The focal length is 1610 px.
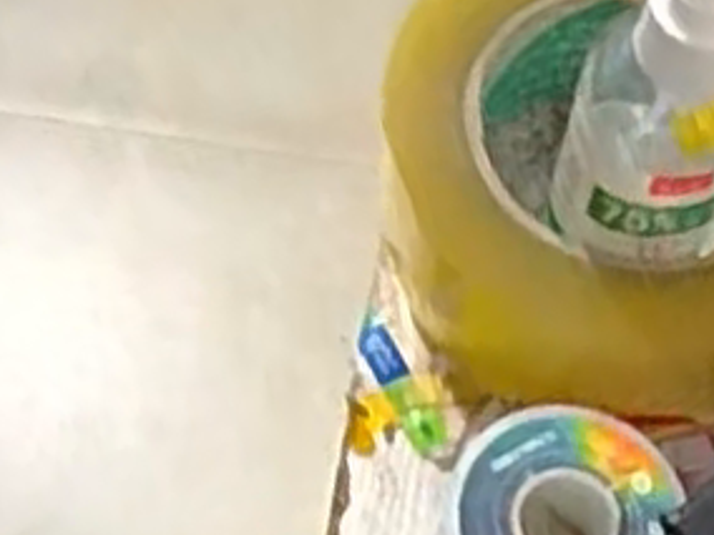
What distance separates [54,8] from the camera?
4.373ft

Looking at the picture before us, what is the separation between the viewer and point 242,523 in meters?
1.06

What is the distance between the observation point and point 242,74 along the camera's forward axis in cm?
130.7

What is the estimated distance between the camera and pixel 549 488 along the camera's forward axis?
365 millimetres

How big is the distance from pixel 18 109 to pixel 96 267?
15.1cm

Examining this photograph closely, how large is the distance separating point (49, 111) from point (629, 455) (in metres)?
1.01

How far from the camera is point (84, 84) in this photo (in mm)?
1324

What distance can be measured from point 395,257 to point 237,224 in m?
0.86

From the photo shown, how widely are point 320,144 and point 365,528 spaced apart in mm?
907

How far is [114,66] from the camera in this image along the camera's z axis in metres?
1.33

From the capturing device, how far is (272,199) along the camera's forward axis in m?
1.28

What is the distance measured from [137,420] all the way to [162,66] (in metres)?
0.34

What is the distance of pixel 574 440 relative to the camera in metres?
0.37

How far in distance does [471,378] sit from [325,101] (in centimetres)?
89.4

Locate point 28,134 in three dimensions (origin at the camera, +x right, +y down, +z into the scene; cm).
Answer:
(-26.6, -10.8, 131.1)

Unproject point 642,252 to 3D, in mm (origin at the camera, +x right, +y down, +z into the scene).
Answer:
(66, -4, 371)

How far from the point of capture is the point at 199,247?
4.189 feet

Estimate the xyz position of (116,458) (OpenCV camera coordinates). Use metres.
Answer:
(-0.165, 0.131, 1.113)
